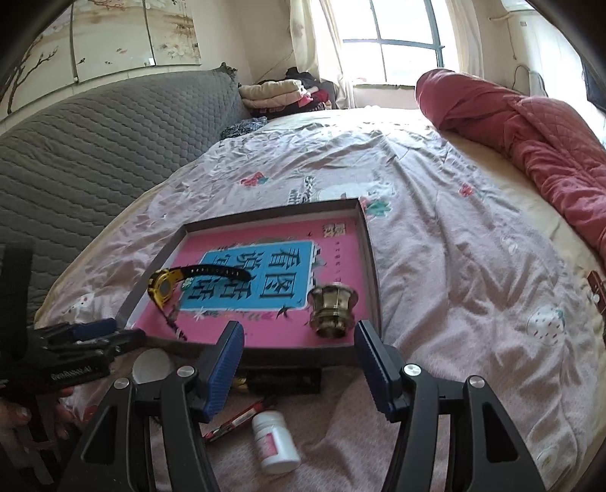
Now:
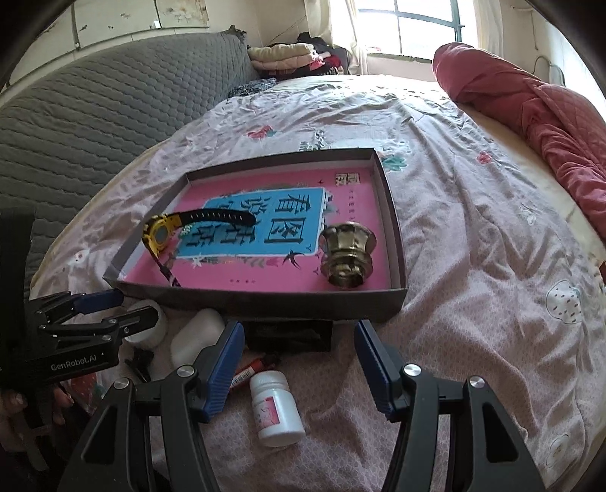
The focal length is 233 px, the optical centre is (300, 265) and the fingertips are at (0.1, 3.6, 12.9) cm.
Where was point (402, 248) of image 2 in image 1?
[381, 301]
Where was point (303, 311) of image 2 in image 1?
[295, 361]
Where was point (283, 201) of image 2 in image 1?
[275, 255]
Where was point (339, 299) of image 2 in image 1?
[324, 351]
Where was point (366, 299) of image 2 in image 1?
[348, 350]
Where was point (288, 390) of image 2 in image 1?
[286, 427]
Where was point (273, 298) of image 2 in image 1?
[268, 352]
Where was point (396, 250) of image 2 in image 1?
[376, 303]
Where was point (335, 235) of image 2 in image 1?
[321, 295]
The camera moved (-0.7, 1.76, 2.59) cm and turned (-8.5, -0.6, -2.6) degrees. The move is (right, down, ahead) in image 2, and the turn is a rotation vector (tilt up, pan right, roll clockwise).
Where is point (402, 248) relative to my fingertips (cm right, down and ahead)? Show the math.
Match in image 1: (381, 301)
Lens distortion: too large to triangulate
Depth ≈ 14.9 cm
Right of the camera ≈ 7.0 cm
Down from the camera ≈ -1.1 cm
From the fingertips = (right, down, depth) - fingertips = (7.0, -1.1, 14.9) - (0.1, 3.6, 12.9) = (6.9, -4.7, 2.0) cm
Between the fingers? no
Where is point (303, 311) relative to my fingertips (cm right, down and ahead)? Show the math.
Match in image 1: (295, 361)
Lens distortion: too large to triangulate
Depth ≈ 15.5 cm
Right of the camera = (x - centre x) * depth / focal length = (303 - 300) * 15.5 / 233 = 0.2 cm
Down from the camera = (y - centre y) * depth / focal length = (311 - 265) * 15.5 / 233 = 3.1 cm
From the fingertips = (right, down, depth) - fingertips = (0.2, 3.1, 15.5) - (0.1, 3.6, 12.9) = (0.1, -0.5, 2.6) cm
Between the fingers? no
